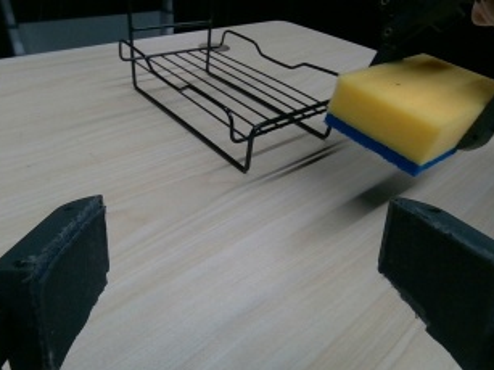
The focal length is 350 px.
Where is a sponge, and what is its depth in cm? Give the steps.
Position in the image: (406, 105)
Opposite edges: (361, 71), (464, 134)
Size in pixels = sqrt((464 - 361)^2 + (134 - 71)^2) = 121 px
Real size ≈ 7.0 cm
Depth = focal length * real size / size in pixels = 350 * 7.0 / 121 = 20.2 cm
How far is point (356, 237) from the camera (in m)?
0.247
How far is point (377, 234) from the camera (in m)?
0.251
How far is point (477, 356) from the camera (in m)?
0.069
